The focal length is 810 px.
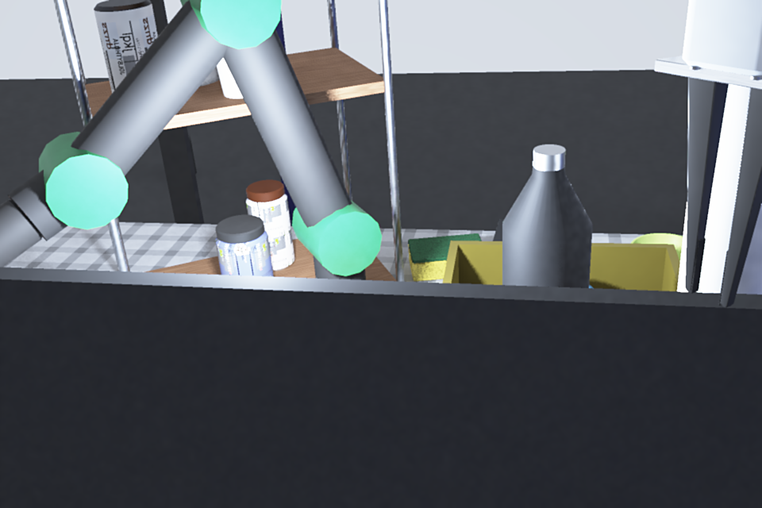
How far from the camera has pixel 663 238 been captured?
1214 millimetres

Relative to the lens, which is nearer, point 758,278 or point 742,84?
point 742,84

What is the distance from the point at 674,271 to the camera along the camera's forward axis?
1.025 metres

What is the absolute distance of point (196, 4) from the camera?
2.621 feet

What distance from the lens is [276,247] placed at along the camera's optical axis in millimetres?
1204

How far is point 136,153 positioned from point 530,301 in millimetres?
489

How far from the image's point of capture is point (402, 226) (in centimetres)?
345.3

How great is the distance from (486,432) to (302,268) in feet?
2.093

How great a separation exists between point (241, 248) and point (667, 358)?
0.649 m

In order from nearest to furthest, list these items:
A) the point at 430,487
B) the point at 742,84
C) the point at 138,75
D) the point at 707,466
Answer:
the point at 742,84, the point at 707,466, the point at 430,487, the point at 138,75

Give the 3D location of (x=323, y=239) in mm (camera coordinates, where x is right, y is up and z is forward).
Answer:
(-67, 17, 945)

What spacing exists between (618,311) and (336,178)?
0.457m

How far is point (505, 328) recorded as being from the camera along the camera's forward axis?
0.589m

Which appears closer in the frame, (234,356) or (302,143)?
(234,356)

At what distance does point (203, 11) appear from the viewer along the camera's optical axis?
0.787m

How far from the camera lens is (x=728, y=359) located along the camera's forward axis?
0.566m

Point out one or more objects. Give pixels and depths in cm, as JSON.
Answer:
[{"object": "jar", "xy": [275, 217], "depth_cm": 118.4}]

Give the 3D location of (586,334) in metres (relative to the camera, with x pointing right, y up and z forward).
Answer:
(0.147, -0.057, 0.579)
